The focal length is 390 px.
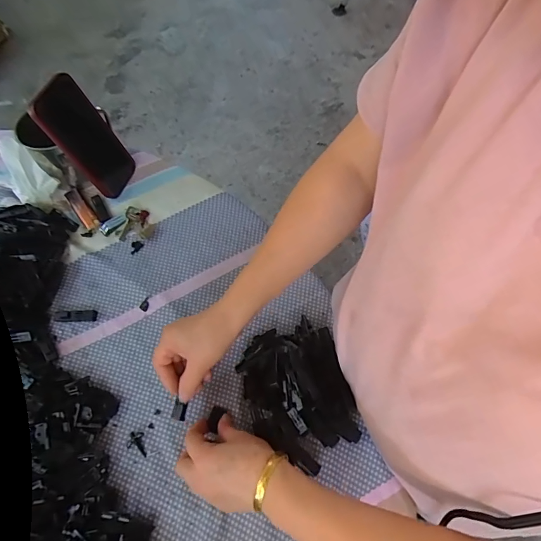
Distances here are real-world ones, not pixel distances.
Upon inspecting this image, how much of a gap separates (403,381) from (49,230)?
1.655ft

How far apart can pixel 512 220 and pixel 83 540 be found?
0.45m

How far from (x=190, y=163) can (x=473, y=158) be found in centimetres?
159.4

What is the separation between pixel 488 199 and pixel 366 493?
1.140 feet

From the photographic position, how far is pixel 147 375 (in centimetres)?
46.7

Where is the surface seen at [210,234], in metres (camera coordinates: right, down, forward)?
(-0.087, -0.052, 0.558)

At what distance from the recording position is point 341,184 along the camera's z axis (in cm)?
38.1

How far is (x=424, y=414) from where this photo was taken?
0.848 feet

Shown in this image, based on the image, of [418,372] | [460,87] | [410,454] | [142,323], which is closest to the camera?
[460,87]

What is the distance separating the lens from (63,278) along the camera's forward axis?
1.707ft

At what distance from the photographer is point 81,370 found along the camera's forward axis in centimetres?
46.7

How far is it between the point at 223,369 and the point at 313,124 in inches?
62.44

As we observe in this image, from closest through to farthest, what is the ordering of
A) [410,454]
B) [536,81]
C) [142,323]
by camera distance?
[536,81] < [410,454] < [142,323]

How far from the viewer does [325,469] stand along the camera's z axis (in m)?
0.42

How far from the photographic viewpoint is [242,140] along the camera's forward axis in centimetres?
175.9

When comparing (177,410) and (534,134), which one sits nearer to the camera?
(534,134)

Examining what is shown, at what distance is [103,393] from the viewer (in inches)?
17.74

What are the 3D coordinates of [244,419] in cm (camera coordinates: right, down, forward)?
(-2.9, 17.1, 44.5)

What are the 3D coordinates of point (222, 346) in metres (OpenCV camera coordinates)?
(-0.049, 0.077, 0.396)

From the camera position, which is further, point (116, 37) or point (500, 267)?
point (116, 37)

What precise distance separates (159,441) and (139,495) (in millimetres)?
53

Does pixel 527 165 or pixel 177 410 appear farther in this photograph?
pixel 177 410

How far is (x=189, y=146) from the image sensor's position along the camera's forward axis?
177.4 centimetres
